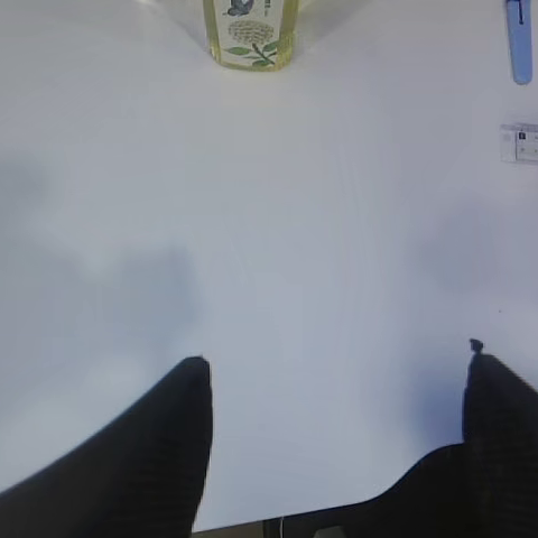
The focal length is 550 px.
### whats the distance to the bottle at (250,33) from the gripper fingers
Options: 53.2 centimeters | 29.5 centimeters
29.5 centimeters

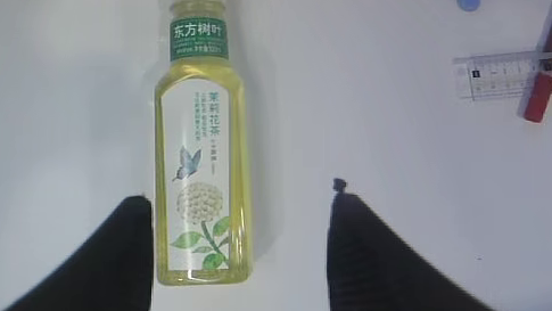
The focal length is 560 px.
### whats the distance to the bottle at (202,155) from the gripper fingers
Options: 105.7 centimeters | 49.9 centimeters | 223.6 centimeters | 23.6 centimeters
23.6 centimeters

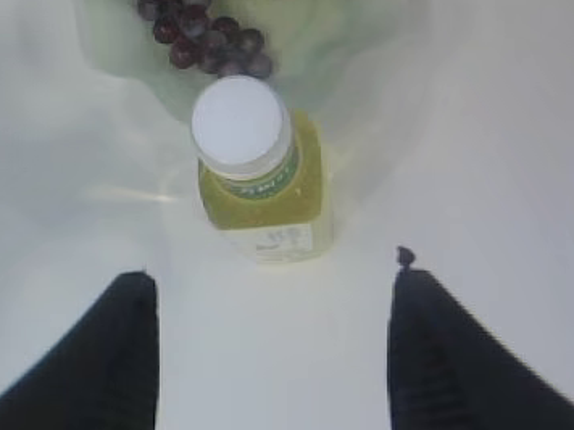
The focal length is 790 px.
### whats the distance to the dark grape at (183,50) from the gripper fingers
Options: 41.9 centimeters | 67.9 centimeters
41.9 centimeters

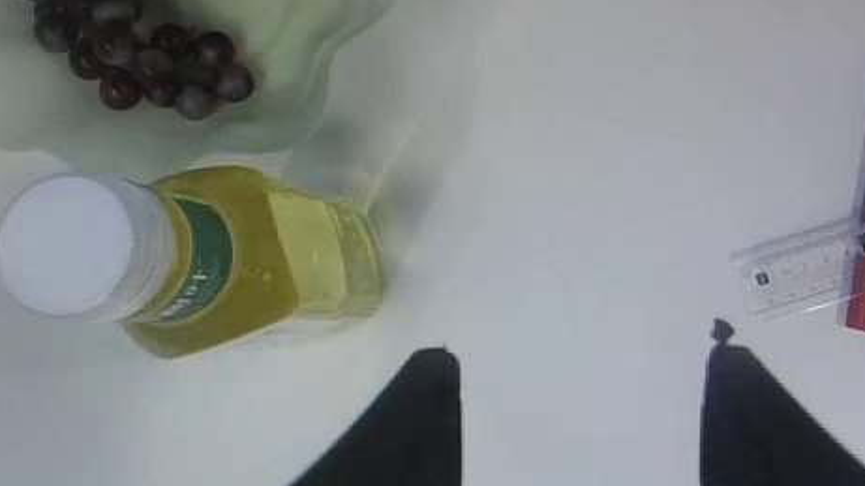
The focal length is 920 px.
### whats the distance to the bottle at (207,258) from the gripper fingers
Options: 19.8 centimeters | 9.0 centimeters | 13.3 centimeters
19.8 centimeters

